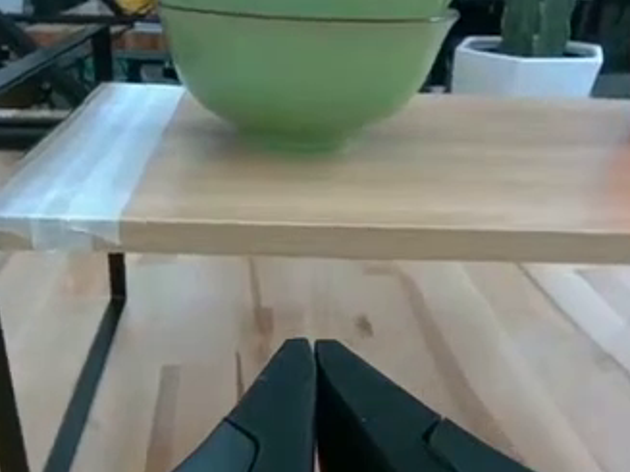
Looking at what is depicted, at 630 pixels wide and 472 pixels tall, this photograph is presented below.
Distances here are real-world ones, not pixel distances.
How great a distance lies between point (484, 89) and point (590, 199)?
40.5 cm

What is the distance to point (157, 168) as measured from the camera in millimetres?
233

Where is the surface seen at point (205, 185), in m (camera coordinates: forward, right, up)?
(0.219, -0.039, 0.017)

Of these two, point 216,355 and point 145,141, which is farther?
point 216,355

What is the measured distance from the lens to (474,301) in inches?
18.35

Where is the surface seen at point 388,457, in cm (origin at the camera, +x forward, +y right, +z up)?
(6.8, 0.8, -2.4)

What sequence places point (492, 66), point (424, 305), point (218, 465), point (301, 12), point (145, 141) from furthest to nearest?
point (492, 66), point (424, 305), point (145, 141), point (301, 12), point (218, 465)

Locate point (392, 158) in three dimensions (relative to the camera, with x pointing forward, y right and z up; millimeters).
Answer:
(255, 30, 30)

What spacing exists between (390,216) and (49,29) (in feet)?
5.169

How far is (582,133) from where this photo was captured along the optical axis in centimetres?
29.9

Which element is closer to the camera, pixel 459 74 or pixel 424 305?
pixel 424 305

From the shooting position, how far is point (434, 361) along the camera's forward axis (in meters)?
0.406

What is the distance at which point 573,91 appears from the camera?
0.595 metres

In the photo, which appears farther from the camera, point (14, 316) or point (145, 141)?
point (14, 316)

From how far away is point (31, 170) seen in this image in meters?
0.223

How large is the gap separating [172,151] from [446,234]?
0.117m

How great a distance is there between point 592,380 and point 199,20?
31.9 centimetres

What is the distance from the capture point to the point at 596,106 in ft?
1.162

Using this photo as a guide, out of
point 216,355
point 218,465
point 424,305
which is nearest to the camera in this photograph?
point 218,465

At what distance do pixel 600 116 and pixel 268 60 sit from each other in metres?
0.197

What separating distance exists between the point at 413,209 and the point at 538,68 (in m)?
0.428

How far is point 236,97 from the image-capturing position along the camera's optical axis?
22.8cm

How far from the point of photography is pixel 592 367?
404mm
